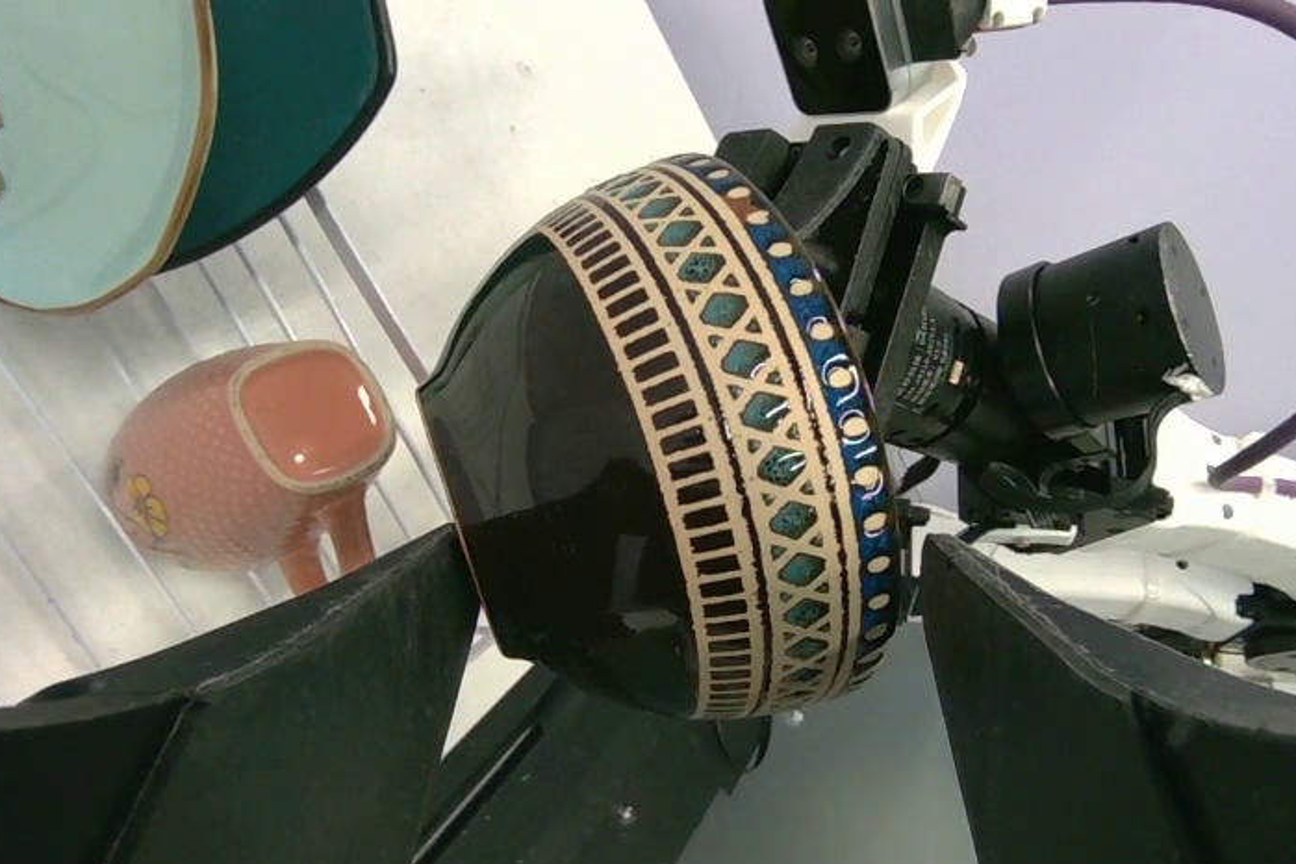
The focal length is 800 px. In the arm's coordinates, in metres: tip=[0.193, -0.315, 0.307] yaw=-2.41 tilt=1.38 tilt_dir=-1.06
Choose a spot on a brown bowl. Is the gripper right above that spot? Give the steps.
Brown bowl: at (686, 427)
Where the gripper would land: (181, 668)
Offset right in the picture ~ -0.031 m (measured parallel to the ground, though from here the point appears right of the landing spot)
Offset up in the picture ~ 0.005 m
Picture right, in the arm's axes = (cos(yaw), sin(yaw)) = (cos(-2.41), sin(-2.41)) = (-0.744, -0.668)
Picture up, in the arm's axes = (-sin(yaw), cos(yaw)) = (0.668, -0.744)
Move = offset right * picture right + offset up * picture up = -0.031 * (-0.744, -0.668) + 0.005 * (0.668, -0.744) = (0.026, 0.017) m
New position = tip + move = (0.193, -0.315) + (0.026, 0.017) = (0.219, -0.298) m
Distance to move = sqrt(0.026**2 + 0.017**2) = 0.031 m
Lined up (within 0.02 m)? 0.031 >= 0.02, so no
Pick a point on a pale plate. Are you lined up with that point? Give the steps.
Pale plate: at (56, 167)
Where the gripper would land: (181, 668)
Offset right in the picture ~ -0.099 m
Offset up in the picture ~ 0.146 m
Picture right, in the arm's axes = (cos(yaw), sin(yaw)) = (cos(-2.41), sin(-2.41)) = (-0.744, -0.668)
Picture up, in the arm's axes = (-sin(yaw), cos(yaw)) = (0.668, -0.744)
Move = offset right * picture right + offset up * picture up = -0.099 * (-0.744, -0.668) + 0.146 * (0.668, -0.744) = (0.171, -0.042) m
New position = tip + move = (0.193, -0.315) + (0.171, -0.042) = (0.364, -0.357) m
Distance to move = sqrt(0.171**2 + (-0.042)**2) = 0.176 m
Lined up (within 0.02 m)? 0.176 >= 0.02, so no
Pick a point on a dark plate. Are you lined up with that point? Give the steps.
Dark plate: at (297, 84)
Where the gripper would land: (181, 668)
Offset right in the picture ~ -0.054 m (measured parallel to the ground, though from here the point appears right of the landing spot)
Offset up in the picture ~ 0.168 m
Picture right, in the arm's axes = (cos(yaw), sin(yaw)) = (cos(-2.41), sin(-2.41)) = (-0.744, -0.668)
Picture up, in the arm's axes = (-sin(yaw), cos(yaw)) = (0.668, -0.744)
Move = offset right * picture right + offset up * picture up = -0.054 * (-0.744, -0.668) + 0.168 * (0.668, -0.744) = (0.152, -0.089) m
New position = tip + move = (0.193, -0.315) + (0.152, -0.089) = (0.345, -0.404) m
Distance to move = sqrt(0.152**2 + (-0.089)**2) = 0.176 m
Lined up (within 0.02 m)? 0.176 >= 0.02, so no
